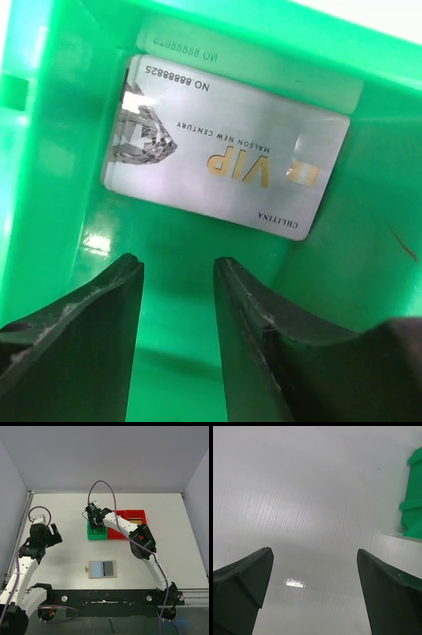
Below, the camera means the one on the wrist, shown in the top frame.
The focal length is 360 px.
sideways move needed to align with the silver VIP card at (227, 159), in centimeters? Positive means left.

-2.0

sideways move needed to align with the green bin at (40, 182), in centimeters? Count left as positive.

3.8

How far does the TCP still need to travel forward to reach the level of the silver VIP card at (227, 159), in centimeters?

2.8

